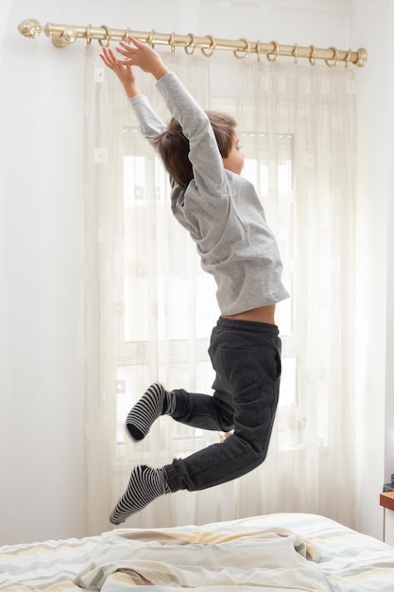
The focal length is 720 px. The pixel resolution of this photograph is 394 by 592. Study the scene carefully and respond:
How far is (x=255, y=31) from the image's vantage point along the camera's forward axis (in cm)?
352

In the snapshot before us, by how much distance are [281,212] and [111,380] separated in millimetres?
1145

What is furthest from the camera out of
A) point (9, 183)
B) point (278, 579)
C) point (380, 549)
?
point (9, 183)

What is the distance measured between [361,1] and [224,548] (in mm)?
2730

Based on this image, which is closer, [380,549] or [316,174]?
[380,549]

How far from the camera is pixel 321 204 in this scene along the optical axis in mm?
3582

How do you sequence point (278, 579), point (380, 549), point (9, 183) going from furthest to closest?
point (9, 183), point (380, 549), point (278, 579)

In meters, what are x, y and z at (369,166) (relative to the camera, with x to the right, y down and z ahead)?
(0.85, -0.64, 3.57)

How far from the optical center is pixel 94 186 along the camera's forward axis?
10.6ft

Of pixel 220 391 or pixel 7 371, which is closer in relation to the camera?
pixel 220 391

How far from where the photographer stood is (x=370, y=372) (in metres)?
3.57

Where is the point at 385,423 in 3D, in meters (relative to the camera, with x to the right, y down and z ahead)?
(0.91, 0.61, 3.48)

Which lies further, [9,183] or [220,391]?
[9,183]

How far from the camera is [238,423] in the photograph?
207 centimetres

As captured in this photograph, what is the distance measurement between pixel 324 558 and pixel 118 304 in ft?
4.92

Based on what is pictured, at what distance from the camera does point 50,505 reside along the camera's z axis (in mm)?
3252

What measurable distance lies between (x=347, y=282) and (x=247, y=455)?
1.76 metres

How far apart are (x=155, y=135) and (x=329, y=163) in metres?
1.47

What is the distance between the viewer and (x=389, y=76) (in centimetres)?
342

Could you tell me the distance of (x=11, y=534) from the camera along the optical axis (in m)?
3.19

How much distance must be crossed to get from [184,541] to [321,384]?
1.57 meters

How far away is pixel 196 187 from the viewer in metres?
2.10

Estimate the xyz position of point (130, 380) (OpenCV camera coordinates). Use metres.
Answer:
(-0.30, 0.39, 3.33)
